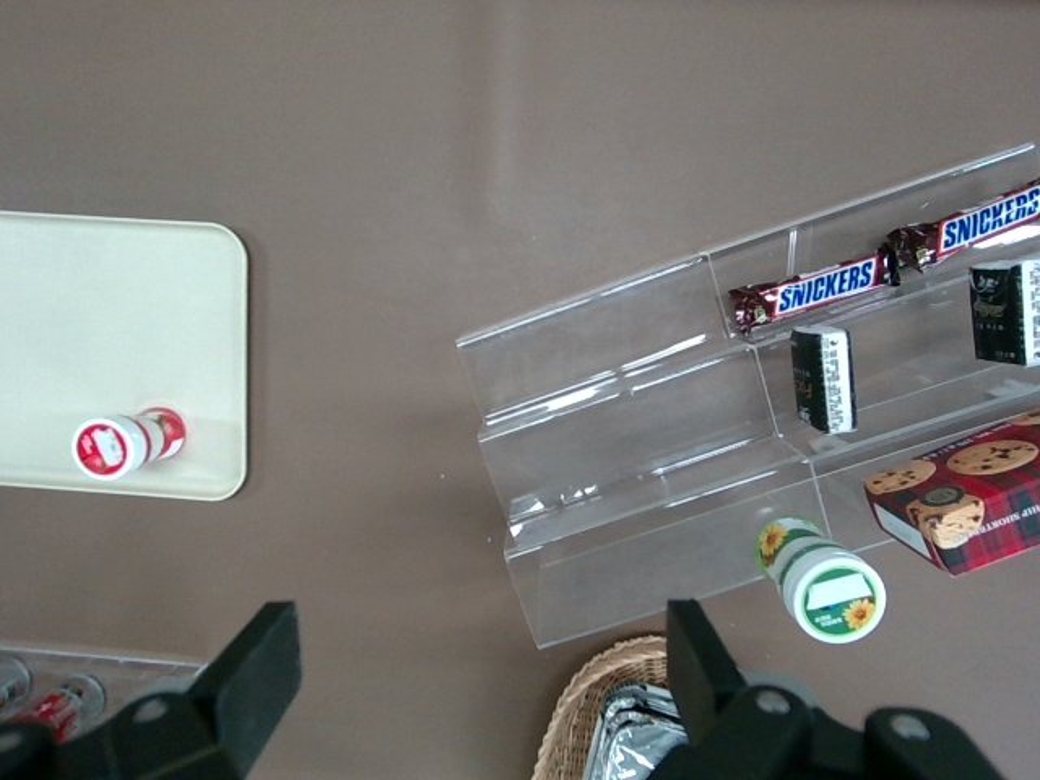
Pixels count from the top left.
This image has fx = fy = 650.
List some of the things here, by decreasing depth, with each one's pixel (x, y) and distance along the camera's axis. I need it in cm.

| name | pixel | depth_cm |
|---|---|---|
| wicker basket | [563, 754] | 59.3 |
| clear plastic organizer | [636, 444] | 58.3 |
| red white bottle | [132, 457] | 52.2 |
| chocolate bar | [758, 304] | 50.3 |
| black white small box | [821, 356] | 44.4 |
| white green plastic jar | [836, 597] | 34.2 |

